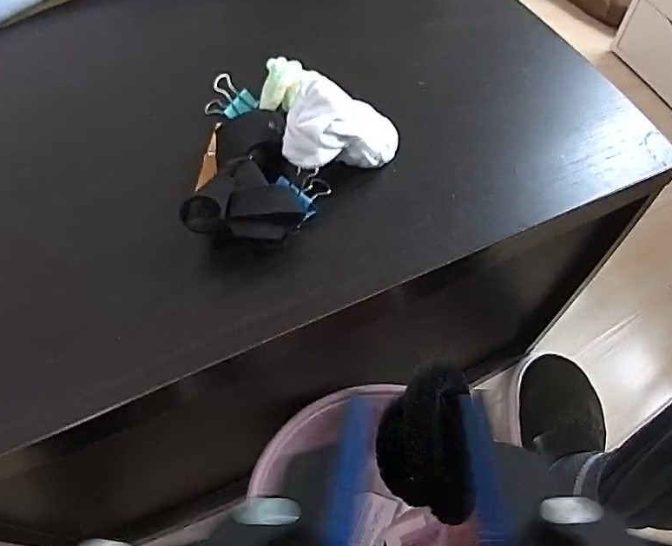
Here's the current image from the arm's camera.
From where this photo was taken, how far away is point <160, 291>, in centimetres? 25.9 centimetres.
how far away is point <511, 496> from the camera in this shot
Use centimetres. 8.1 centimetres.
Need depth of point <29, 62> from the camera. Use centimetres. 36.0 centimetres.
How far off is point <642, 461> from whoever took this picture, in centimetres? 33.1 centimetres.
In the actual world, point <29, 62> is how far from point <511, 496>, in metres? 0.449 metres.
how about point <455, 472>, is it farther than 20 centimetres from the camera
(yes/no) No.
